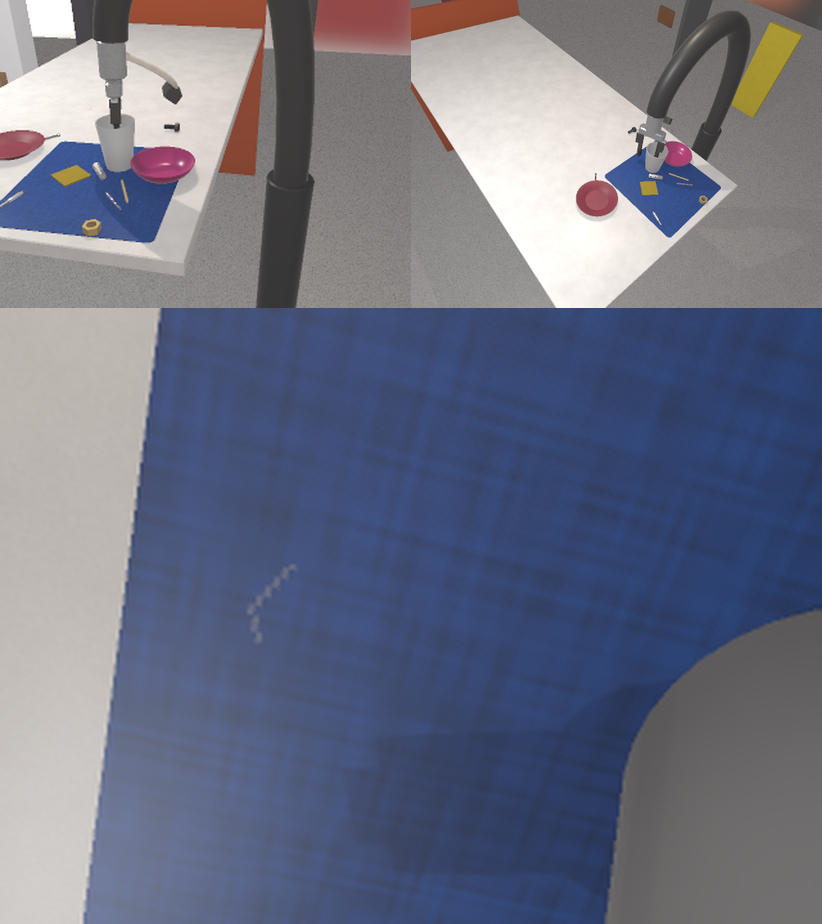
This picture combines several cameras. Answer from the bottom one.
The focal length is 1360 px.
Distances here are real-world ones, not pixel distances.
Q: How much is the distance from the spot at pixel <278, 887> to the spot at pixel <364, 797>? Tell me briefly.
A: Best guess: 0.8 inches.
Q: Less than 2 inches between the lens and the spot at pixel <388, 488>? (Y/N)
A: N
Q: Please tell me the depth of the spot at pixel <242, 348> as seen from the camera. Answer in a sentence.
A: It's about 5.6 inches away.
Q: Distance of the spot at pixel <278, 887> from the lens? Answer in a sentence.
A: Its depth is about 7.1 inches.
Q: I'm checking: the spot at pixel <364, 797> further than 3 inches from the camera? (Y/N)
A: Y
